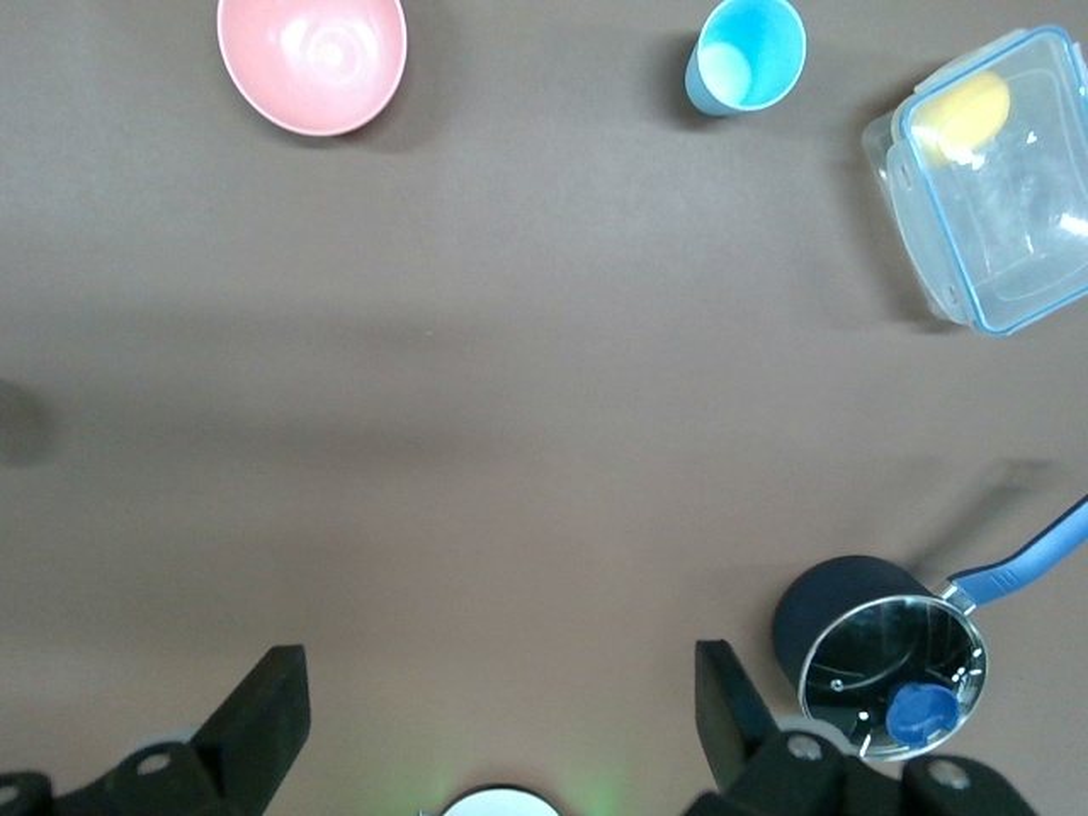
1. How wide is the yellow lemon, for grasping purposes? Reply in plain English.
For the yellow lemon, the width is 5.1 centimetres.
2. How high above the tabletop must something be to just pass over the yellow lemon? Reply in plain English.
The top of the yellow lemon is 5.1 centimetres above the tabletop.
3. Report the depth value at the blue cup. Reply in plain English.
The z-distance from the camera to the blue cup is 52.2 centimetres.
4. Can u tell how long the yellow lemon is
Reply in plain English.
The span of the yellow lemon along its longest direction is 7.5 centimetres.
